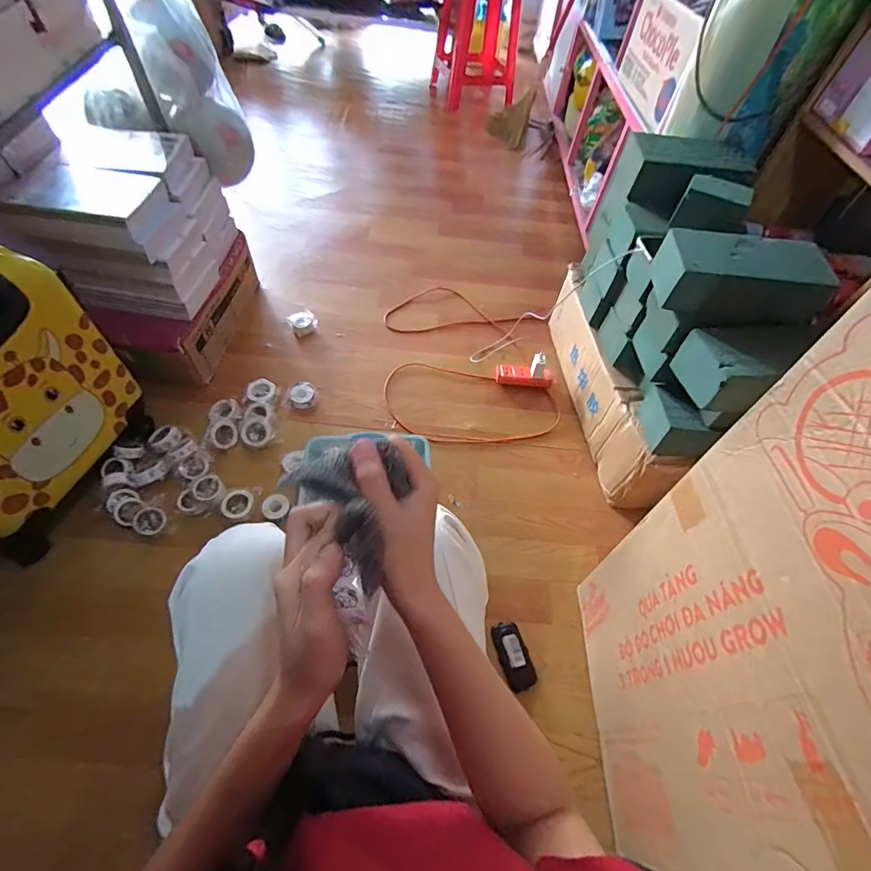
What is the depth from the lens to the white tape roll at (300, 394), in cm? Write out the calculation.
Opposite edges: (287, 396), (316, 396)
True span across the view ~ 6.9 cm
Span in the image = 316 - 287 = 29 px
Focal length ~ 420 px
Depth = focal length * true span / span in the image = 420 * 6.9 / 29 = 99.9 cm
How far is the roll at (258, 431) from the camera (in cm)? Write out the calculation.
Opposite edges: (239, 433), (273, 433)
True span across the view ~ 7.4 cm
Span in the image = 273 - 239 = 34 px
Depth = focal length * true span / span in the image = 420 * 7.4 / 34 = 91.4 cm
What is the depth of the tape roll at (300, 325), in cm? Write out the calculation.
Opposite edges: (290, 329), (314, 315)
True span across the view ~ 7.5 cm
Span in the image = sqrt((314 - 290)**2 + (329 - 315)**2) = 28 px
Depth = focal length * true span / span in the image = 420 * 7.5 / 28 = 112.5 cm
